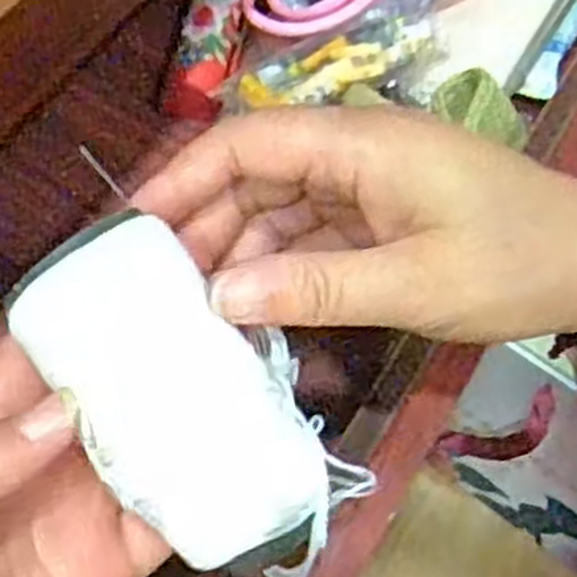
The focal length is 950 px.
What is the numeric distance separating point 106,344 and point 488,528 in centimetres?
79.6

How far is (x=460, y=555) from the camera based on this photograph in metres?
0.99

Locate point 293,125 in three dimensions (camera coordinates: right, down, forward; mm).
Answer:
(1, -48, 275)

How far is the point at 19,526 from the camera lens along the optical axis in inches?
11.26

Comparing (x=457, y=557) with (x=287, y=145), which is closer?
(x=287, y=145)

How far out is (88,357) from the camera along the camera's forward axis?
0.27 metres

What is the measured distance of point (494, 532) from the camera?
3.238 feet

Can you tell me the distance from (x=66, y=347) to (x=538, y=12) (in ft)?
1.10

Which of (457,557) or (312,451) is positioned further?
(457,557)

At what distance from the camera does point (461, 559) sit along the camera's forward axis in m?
0.99

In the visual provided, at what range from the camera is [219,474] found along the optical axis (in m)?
0.26

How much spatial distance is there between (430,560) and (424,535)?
24 millimetres

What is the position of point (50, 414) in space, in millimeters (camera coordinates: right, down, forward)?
(-64, 33, 254)

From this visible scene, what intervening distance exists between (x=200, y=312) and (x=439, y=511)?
2.557 feet

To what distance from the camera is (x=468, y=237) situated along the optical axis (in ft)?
0.86

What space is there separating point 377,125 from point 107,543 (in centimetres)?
15.2

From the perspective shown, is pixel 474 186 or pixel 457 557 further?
pixel 457 557

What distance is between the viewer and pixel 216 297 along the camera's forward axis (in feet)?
0.86

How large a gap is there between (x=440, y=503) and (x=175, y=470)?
0.78 meters

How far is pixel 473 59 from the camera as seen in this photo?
0.47 meters

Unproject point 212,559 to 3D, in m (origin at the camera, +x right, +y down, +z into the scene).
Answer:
(-0.020, 0.071, 0.257)
